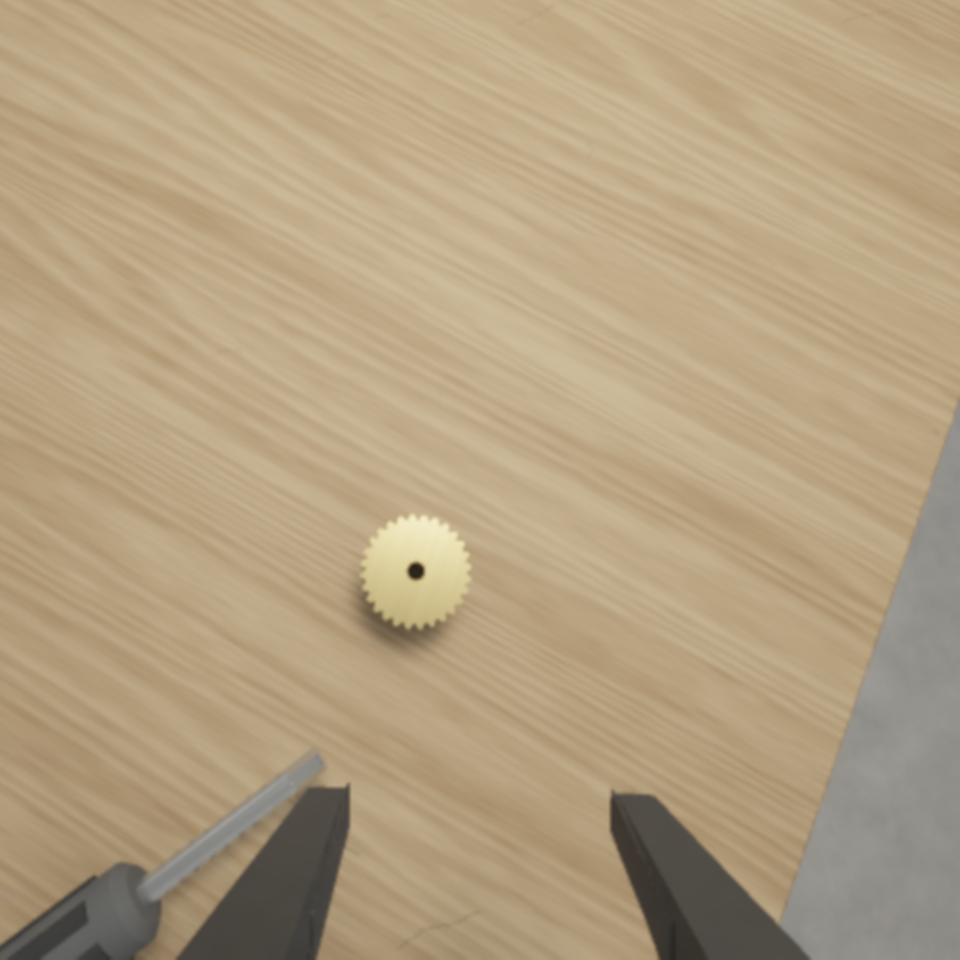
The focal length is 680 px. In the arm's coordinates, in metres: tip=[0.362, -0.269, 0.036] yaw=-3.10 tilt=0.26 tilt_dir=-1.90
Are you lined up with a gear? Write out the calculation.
Gear: at (435, 581)
Going straight down, the gripper lands at: (433, 707)
Gap right in the picture: about -0.001 m
Gap up in the picture: about 0.039 m
Picture right, in the arm's axes = (cos(yaw), sin(yaw)) = (cos(-3.10), sin(-3.10)) = (-0.999, -0.042)
Picture up, in the arm's axes = (-sin(yaw), cos(yaw)) = (0.042, -0.999)
Move = gap right * picture right + gap up * picture up = -0.001 * (-0.999, -0.042) + 0.039 * (0.042, -0.999) = (0.003, -0.039) m
Goal = tip + move = (0.362, -0.269) + (0.003, -0.039) = (0.365, -0.308) m
Length of the move = sqrt(0.003^2 + (-0.039)^2) = 0.039 m
Lined up (within 0.02 m)? 0.039 >= 0.02, so no
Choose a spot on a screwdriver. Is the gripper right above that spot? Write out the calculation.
Screwdriver: at (133, 895)
Going straight down, the gripper lands at: (433, 707)
Gap right in the picture: about -0.082 m
Gap up in the picture: about -0.045 m
Picture right, in the arm's axes = (cos(yaw), sin(yaw)) = (cos(-3.10), sin(-3.10)) = (-0.999, -0.042)
Picture up, in the arm's axes = (-sin(yaw), cos(yaw)) = (0.042, -0.999)
Move = gap right * picture right + gap up * picture up = -0.082 * (-0.999, -0.042) + (-0.045) * (0.042, -0.999) = (0.080, 0.048) m
Goal = tip + move = (0.362, -0.269) + (0.080, 0.048) = (0.442, -0.221) m
Length of the move = sqrt(0.080^2 + 0.048^2) = 0.093 m
Lined up (within 0.02 m)? 0.093 >= 0.02, so no
